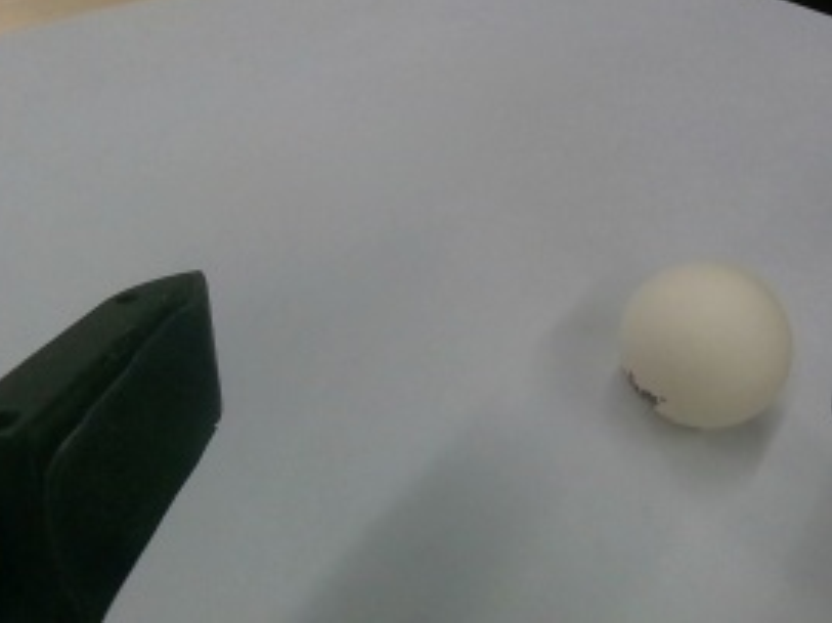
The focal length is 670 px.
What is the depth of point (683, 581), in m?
0.141
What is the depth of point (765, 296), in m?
0.155
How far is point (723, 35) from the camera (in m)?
0.338
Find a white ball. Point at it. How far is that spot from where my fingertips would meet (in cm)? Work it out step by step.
Where the fingertips would meet: pixel (514, 299), depth ≈ 11.4 cm
White ball: pixel (704, 329), depth ≈ 14.7 cm
Forward = object depth - fingertip depth = 14.7 - 11.4 = 3.3 cm
Right of the fingertips ≈ 4.5 cm
Down from the fingertips ≈ 0.9 cm
Straight-line distance = sqrt(forward^2 + right^2 + down^2) = sqrt(3.3^2 + 4.5^2 + 0.9^2) = 5.7 cm
